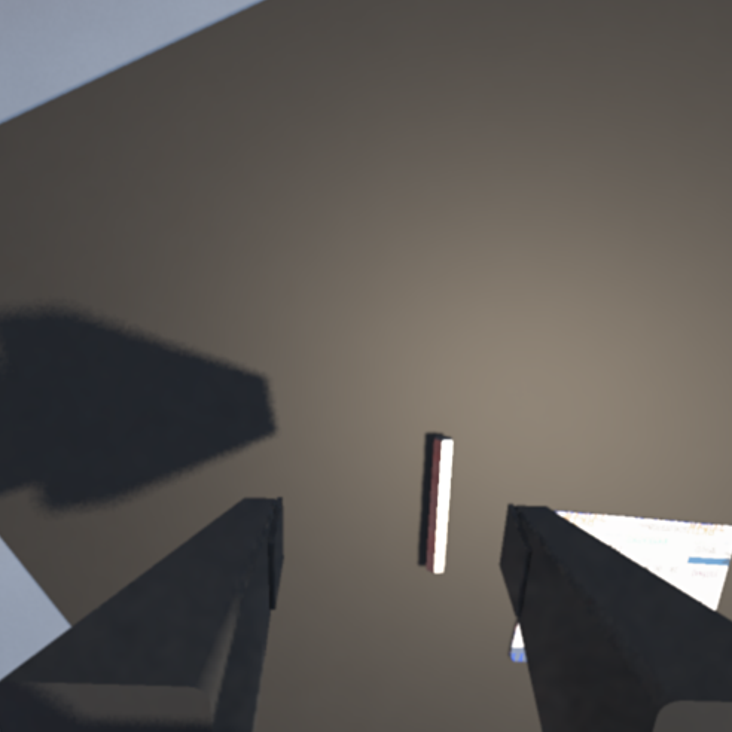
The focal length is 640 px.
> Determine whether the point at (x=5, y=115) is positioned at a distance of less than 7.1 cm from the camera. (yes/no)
no
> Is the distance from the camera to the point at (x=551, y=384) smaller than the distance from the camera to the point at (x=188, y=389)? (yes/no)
no
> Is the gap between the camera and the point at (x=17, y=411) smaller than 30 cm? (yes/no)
yes
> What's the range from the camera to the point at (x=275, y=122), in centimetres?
16.5 cm
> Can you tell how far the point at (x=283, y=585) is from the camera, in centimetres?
18.6 cm
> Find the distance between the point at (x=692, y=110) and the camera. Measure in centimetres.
20.5 cm
